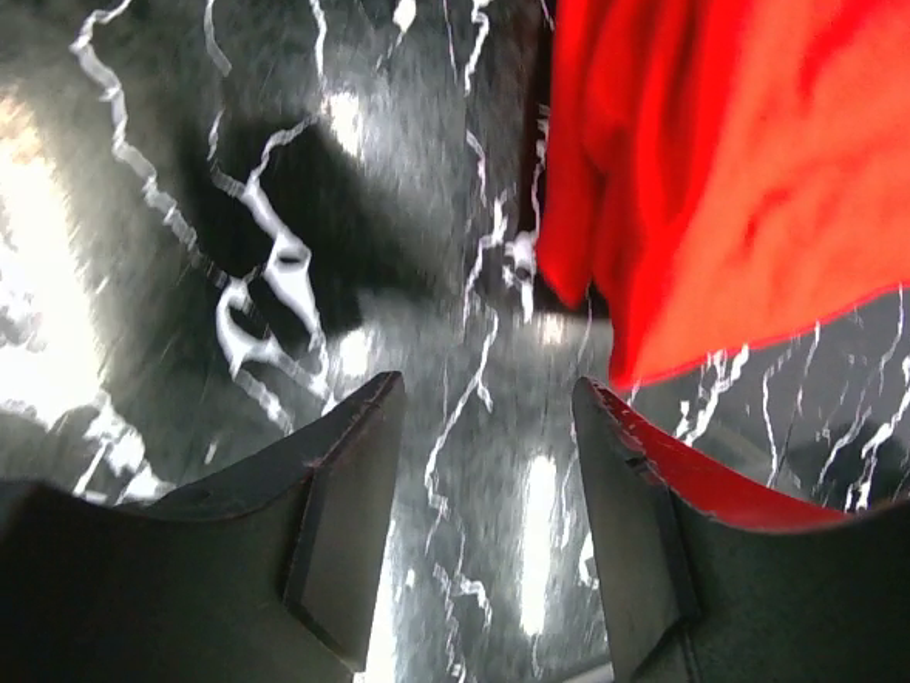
gripper tip distance to the red cloth at (770, 112) (mm):
96
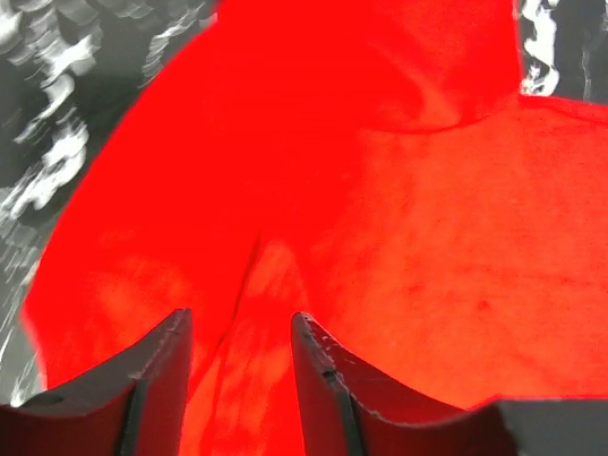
gripper tip distance to the red cloth at (340, 158) (mm):
145
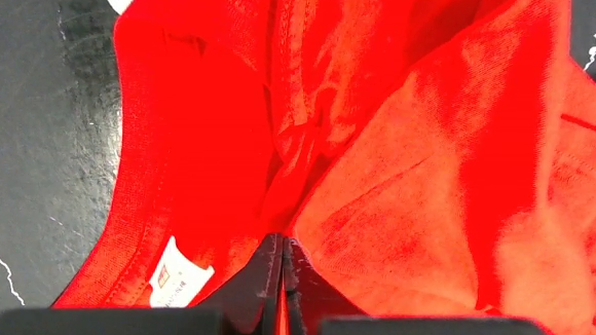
gripper tip distance to the red cloth at (359, 100) (mm):
61
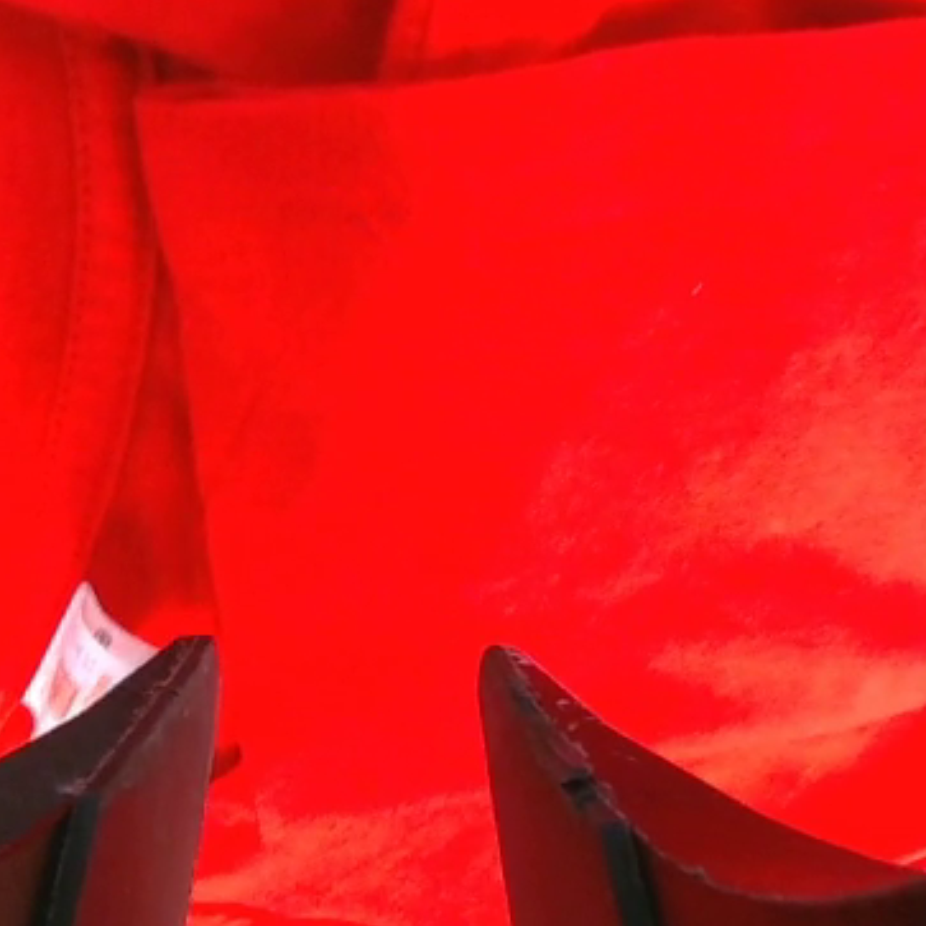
gripper tip distance to the white label at (93, 654) (mm):
40
